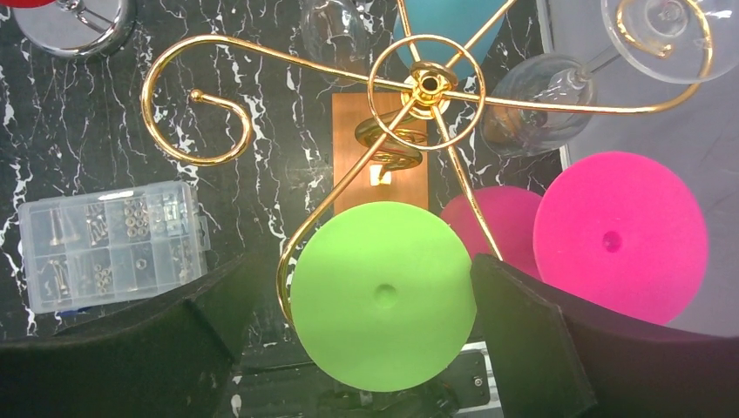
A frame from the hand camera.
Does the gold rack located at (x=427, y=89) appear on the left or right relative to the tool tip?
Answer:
Right
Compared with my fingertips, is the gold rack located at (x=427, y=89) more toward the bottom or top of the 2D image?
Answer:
Top
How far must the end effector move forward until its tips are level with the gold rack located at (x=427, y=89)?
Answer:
~7.5 centimeters
